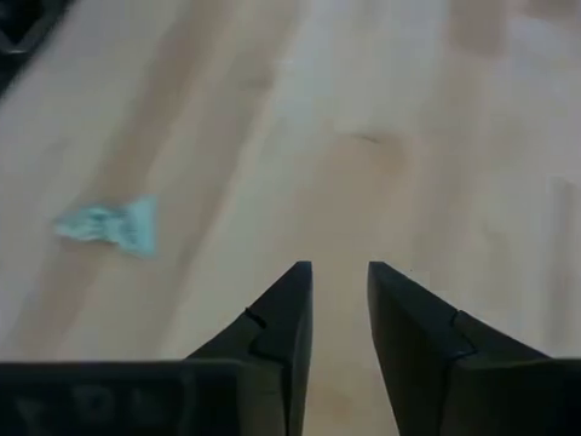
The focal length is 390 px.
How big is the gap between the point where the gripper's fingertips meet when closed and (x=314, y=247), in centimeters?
9.5

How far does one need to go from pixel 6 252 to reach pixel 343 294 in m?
0.165

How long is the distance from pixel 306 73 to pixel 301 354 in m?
0.202

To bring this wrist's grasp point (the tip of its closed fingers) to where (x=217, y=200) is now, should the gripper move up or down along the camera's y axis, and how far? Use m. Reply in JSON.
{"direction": "up", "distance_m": 0.027}

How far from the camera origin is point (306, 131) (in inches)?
8.99

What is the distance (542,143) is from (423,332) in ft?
0.721

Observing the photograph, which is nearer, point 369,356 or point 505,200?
point 369,356

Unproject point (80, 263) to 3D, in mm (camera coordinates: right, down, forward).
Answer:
(-102, 22, 197)

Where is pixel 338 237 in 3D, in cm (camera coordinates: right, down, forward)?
(2.5, 1.0, 20.6)

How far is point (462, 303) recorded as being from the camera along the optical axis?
19.5 centimetres

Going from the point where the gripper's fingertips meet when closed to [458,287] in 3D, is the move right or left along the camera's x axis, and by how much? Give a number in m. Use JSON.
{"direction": "right", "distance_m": 0.070}

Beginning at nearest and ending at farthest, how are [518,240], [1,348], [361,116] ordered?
1. [1,348]
2. [518,240]
3. [361,116]

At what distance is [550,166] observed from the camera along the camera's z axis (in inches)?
8.87

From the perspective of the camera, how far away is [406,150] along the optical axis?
226 millimetres

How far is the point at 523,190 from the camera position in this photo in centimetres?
21.9

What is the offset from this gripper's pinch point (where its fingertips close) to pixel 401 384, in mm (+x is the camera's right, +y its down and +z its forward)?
(6, 16, -29)

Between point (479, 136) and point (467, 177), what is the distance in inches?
1.21

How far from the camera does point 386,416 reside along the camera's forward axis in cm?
17.6

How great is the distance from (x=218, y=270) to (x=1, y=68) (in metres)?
0.175

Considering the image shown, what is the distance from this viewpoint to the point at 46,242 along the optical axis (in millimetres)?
200

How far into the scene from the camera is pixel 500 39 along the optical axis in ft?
0.853

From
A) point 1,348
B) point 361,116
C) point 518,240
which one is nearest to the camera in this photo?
point 1,348

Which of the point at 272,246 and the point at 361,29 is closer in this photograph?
the point at 272,246

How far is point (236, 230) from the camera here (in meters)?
0.205

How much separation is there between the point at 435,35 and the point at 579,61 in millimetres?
101

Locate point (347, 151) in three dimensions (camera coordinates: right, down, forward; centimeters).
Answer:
(3.3, -3.8, 22.4)
